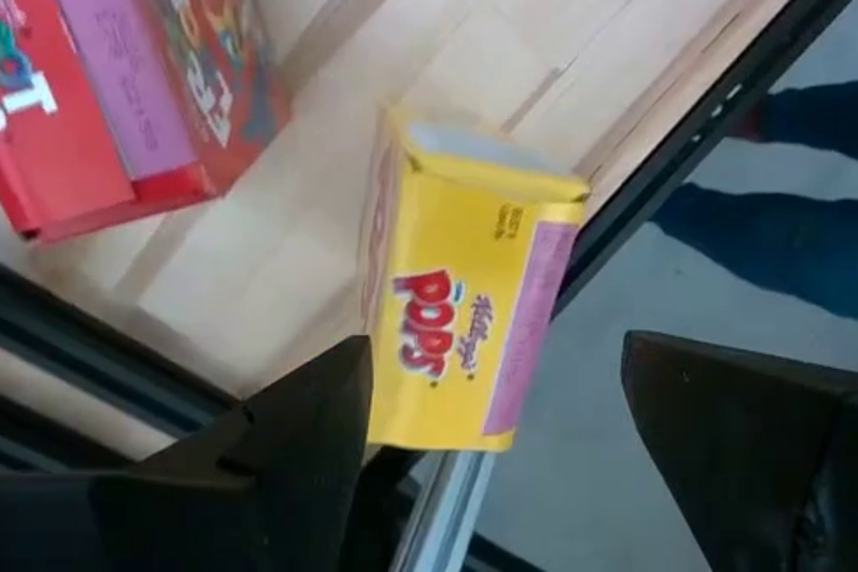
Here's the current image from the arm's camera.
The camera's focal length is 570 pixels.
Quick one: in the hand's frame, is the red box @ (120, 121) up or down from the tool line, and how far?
up by 0.045 m
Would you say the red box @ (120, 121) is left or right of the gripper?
left
